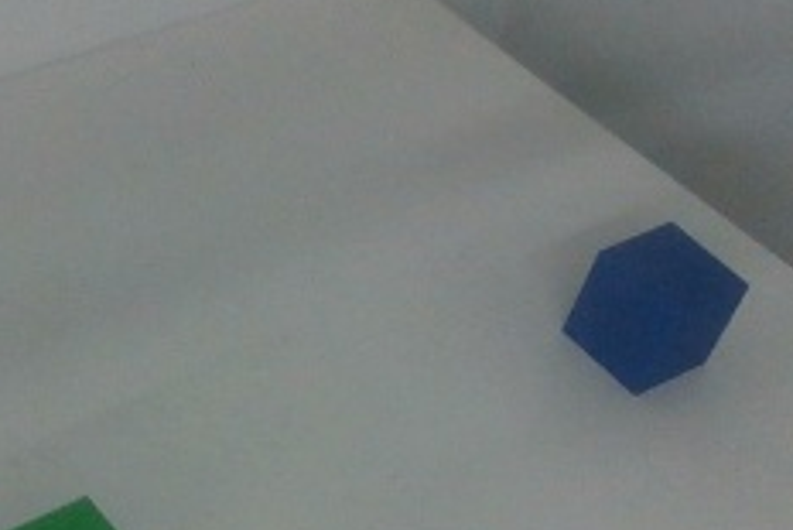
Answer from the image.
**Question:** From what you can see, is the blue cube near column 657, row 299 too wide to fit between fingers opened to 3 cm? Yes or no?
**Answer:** Yes

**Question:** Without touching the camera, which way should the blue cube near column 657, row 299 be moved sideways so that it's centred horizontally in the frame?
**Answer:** Left

